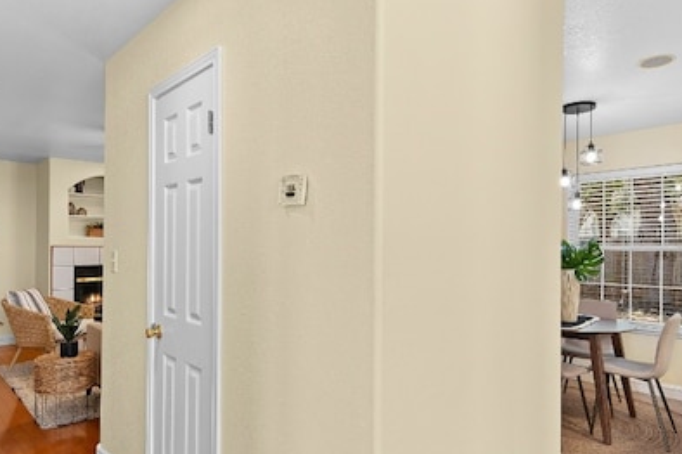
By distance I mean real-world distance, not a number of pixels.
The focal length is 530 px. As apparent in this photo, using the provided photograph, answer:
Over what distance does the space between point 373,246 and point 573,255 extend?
112 inches

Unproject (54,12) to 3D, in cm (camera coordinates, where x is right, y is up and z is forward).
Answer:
(-140, 104, 268)

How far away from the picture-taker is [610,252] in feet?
17.2

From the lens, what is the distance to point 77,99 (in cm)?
417

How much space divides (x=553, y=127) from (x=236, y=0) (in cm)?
135

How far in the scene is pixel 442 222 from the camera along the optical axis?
63.5 inches

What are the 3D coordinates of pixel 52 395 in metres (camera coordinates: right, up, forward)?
(-2.08, -1.22, 3.79)

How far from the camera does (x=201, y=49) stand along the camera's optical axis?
2.28 metres

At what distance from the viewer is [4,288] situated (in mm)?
6864

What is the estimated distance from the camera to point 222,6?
2.15 meters

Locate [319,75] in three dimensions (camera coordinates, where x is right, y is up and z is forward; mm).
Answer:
(-64, 455, 1629)

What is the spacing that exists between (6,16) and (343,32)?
2105mm

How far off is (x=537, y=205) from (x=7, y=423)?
4022 mm

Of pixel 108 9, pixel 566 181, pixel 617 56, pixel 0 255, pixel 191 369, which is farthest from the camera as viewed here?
pixel 0 255

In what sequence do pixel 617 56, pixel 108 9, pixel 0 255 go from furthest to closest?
pixel 0 255 > pixel 617 56 > pixel 108 9

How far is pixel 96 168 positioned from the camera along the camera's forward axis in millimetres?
6975

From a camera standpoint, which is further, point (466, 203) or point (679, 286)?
point (679, 286)

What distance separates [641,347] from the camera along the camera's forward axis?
4.89 meters

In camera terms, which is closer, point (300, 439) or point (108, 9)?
point (300, 439)

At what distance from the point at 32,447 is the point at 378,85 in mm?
3448

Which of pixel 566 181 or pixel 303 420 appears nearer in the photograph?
pixel 303 420

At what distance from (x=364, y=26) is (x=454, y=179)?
0.53 m

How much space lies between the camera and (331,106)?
1.58 m
